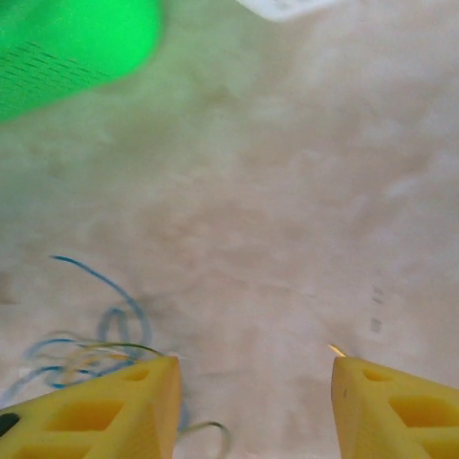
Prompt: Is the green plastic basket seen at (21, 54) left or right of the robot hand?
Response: Left

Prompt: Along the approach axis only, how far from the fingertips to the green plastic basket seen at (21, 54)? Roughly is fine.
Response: 0.14 m

